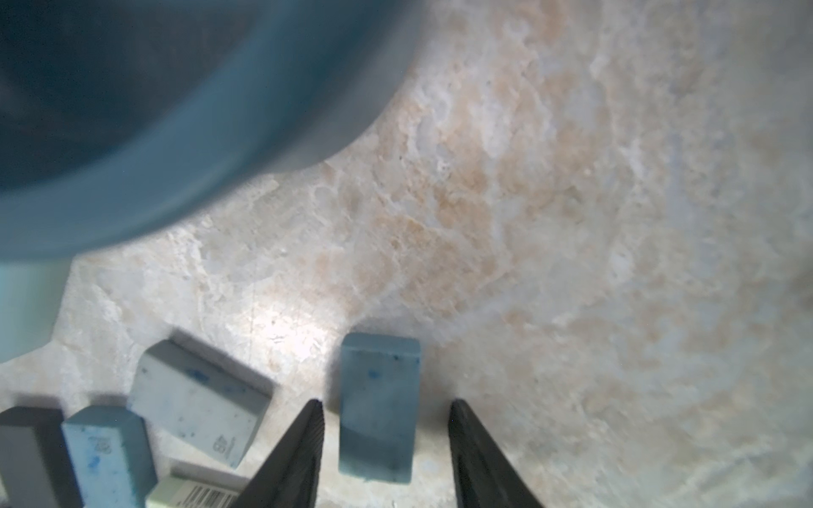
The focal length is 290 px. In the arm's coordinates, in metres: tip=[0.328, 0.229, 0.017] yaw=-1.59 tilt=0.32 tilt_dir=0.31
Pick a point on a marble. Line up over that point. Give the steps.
Marble: pixel (563, 217)
Where the gripper would land: (389, 416)
Gap right in the image ~ 0.050 m
Gap up in the image ~ 0.062 m
Image right, in the arm's axes = (cos(yaw), sin(yaw)) = (cos(-1.59), sin(-1.59)) = (-0.019, -1.000)
Image up, in the arm's axes = (-sin(yaw), cos(yaw)) = (1.000, -0.019)
Move = gap right * image right + gap up * image up = 0.050 * (-0.019, -1.000) + 0.062 * (1.000, -0.019) = (0.061, -0.051) m
New position = tip + move = (0.328, 0.229) + (0.061, -0.051) = (0.389, 0.178) m
Length of the move = sqrt(0.061**2 + (-0.051)**2) = 0.080 m
Already lined up (within 0.02 m)? 0.080 >= 0.02, so no
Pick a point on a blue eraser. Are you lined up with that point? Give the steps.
Blue eraser: pixel (106, 432)
Where the gripper would land: (389, 416)
Gap right in the image ~ -0.103 m
Gap up in the image ~ -0.013 m
Image right, in the arm's axes = (cos(yaw), sin(yaw)) = (cos(-1.59), sin(-1.59)) = (-0.019, -1.000)
Image up, in the arm's axes = (-sin(yaw), cos(yaw)) = (1.000, -0.019)
Move = gap right * image right + gap up * image up = -0.103 * (-0.019, -1.000) + (-0.013) * (1.000, -0.019) = (-0.011, 0.103) m
New position = tip + move = (0.328, 0.229) + (-0.011, 0.103) = (0.317, 0.332) m
Length of the move = sqrt((-0.011)**2 + 0.103**2) = 0.104 m
Lined up (within 0.02 m)? 0.104 >= 0.02, so no
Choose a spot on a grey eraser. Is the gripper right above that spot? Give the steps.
Grey eraser: pixel (187, 397)
Where the gripper would land: (389, 416)
Gap right in the image ~ -0.068 m
Gap up in the image ~ 0.004 m
Image right, in the arm's axes = (cos(yaw), sin(yaw)) = (cos(-1.59), sin(-1.59)) = (-0.019, -1.000)
Image up, in the arm's axes = (-sin(yaw), cos(yaw)) = (1.000, -0.019)
Move = gap right * image right + gap up * image up = -0.068 * (-0.019, -1.000) + 0.004 * (1.000, -0.019) = (0.005, 0.068) m
New position = tip + move = (0.328, 0.229) + (0.005, 0.068) = (0.333, 0.297) m
Length of the move = sqrt(0.005**2 + 0.068**2) = 0.068 m
Lined up (within 0.02 m)? 0.068 >= 0.02, so no
